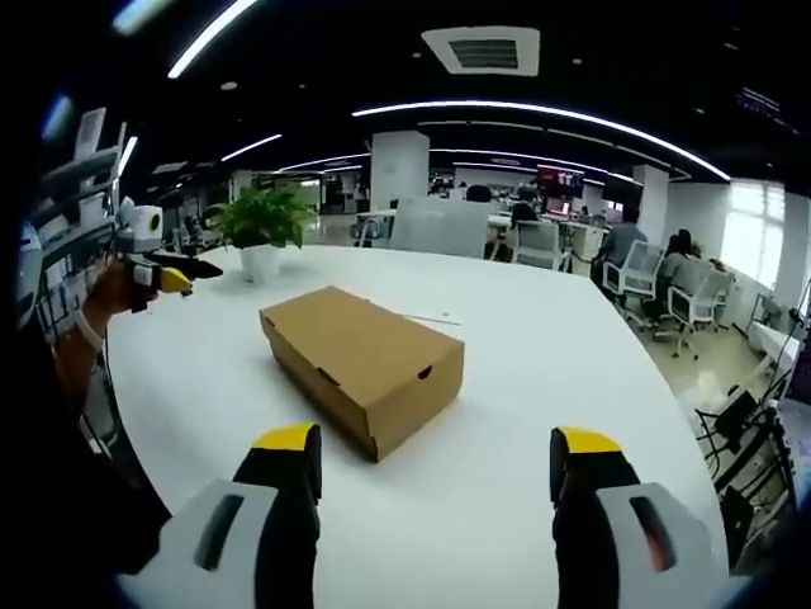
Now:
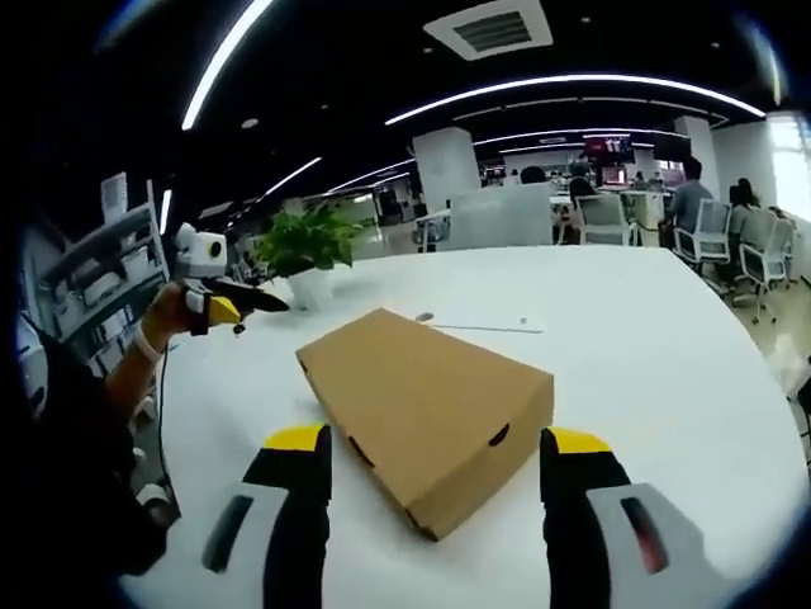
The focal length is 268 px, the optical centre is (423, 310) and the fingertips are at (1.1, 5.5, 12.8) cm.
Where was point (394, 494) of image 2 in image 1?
[353, 401]
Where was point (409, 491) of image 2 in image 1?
[365, 397]
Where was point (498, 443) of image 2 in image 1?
[425, 377]
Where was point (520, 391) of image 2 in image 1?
[439, 347]
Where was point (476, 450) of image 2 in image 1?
[410, 377]
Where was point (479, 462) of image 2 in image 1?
[411, 388]
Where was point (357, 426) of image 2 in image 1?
[323, 361]
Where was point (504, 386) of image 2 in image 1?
[428, 344]
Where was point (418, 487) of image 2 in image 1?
[371, 395]
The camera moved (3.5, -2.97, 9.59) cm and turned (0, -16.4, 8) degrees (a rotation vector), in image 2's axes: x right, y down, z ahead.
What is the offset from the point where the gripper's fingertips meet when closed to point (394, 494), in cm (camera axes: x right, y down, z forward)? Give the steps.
Same point in image 1: (353, 401)
Lens distortion: too large to triangulate
Depth ≈ 13.6 cm
Right of the camera ≈ -1.8 cm
Down from the camera ≈ 11.3 cm
From the fingertips = (right, down, depth) − fingertips = (-1.8, 11.3, 13.6) − (1.1, 5.5, 12.8) = (-2.9, 5.8, 0.8) cm
Between the fingers? no
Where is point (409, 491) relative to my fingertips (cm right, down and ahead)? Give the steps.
Same point in image 1: (365, 397)
Lens distortion: too large to triangulate
Depth ≈ 13.7 cm
Right of the camera ≈ -0.8 cm
Down from the camera ≈ 11.1 cm
From the fingertips = (right, down, depth) − fingertips = (-0.8, 11.1, 13.7) − (1.1, 5.5, 12.8) = (-1.9, 5.6, 0.9) cm
Between the fingers? no
